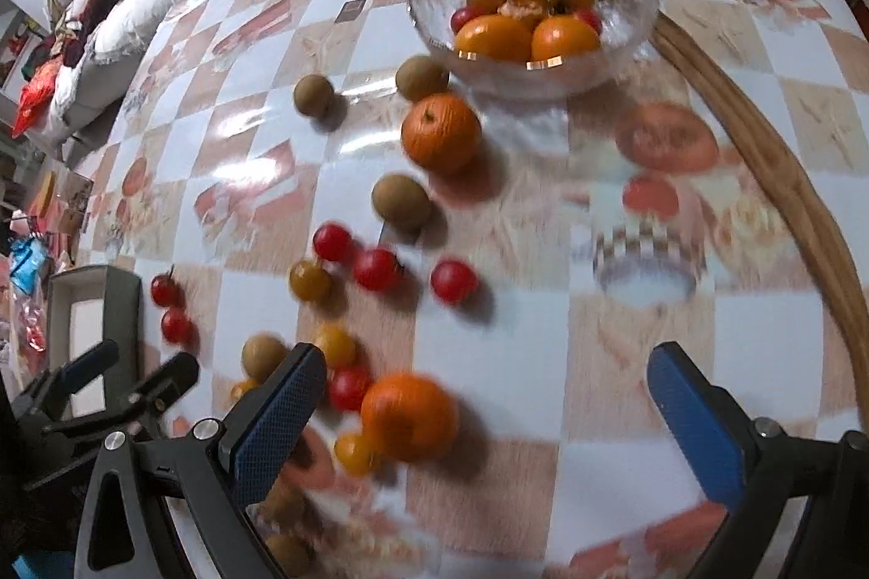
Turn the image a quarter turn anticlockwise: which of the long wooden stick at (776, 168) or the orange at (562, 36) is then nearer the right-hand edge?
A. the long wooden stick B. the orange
A
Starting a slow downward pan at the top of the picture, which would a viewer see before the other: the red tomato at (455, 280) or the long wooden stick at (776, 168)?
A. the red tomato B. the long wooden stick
B
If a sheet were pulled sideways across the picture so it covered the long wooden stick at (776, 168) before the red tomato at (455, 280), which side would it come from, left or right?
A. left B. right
B
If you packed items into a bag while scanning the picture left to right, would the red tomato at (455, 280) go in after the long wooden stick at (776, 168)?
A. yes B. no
B
